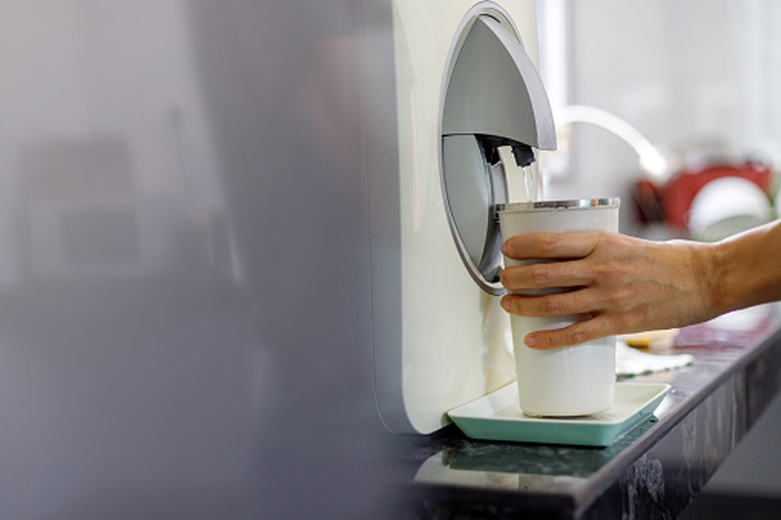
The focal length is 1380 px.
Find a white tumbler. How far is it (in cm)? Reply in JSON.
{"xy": [563, 364], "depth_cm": 109.9}
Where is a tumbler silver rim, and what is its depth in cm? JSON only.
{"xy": [560, 204], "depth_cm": 109.6}
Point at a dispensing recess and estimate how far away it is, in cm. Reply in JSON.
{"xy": [484, 128], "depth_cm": 116.4}
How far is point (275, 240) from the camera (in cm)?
97.1
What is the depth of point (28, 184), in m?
0.790
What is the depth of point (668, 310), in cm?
120.6
